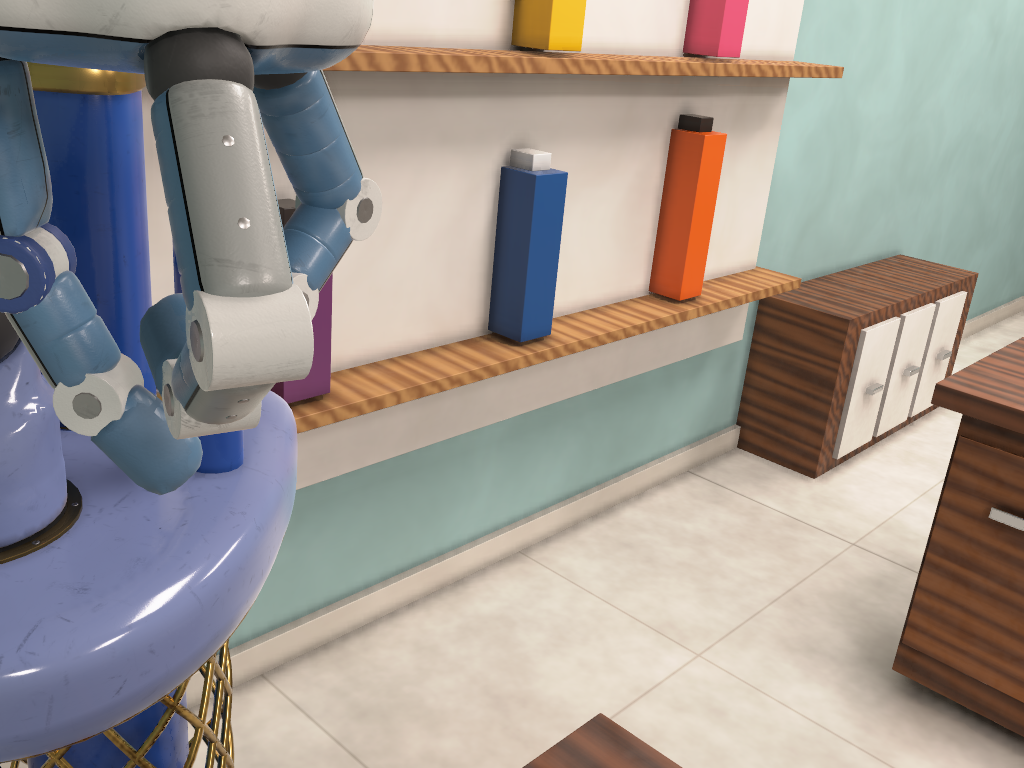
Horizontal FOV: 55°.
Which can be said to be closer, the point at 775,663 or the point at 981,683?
the point at 981,683

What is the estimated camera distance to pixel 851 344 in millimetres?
3087

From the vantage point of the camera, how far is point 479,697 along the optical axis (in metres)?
2.079

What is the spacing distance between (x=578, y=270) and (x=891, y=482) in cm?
153.8

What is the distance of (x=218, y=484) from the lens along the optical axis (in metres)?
0.814

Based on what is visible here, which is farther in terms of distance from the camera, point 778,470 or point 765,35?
point 778,470

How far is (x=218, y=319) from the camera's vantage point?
0.532 ft

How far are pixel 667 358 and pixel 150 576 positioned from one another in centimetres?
220.8

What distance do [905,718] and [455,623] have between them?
1.018 m

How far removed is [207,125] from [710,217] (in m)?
2.441

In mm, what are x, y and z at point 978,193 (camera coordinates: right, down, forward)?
(2106, -860, 4435)

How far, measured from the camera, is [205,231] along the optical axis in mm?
166

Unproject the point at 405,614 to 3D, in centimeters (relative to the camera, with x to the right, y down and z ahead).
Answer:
(-25.3, 54.7, 233.1)

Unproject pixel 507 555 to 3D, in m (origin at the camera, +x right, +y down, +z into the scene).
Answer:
(-0.012, 0.455, 2.605)

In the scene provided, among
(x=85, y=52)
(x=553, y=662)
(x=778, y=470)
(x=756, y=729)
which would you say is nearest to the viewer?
(x=85, y=52)

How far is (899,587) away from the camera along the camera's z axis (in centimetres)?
263.8

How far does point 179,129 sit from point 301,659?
2116 millimetres

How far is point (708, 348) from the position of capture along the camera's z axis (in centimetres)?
292.5

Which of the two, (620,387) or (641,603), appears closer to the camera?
(641,603)

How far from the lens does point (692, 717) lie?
207.8 cm

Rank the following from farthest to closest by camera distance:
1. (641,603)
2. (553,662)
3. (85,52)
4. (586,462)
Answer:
(586,462) > (641,603) > (553,662) > (85,52)

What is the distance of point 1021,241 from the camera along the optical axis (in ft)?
16.865

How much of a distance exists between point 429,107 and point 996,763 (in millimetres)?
1752
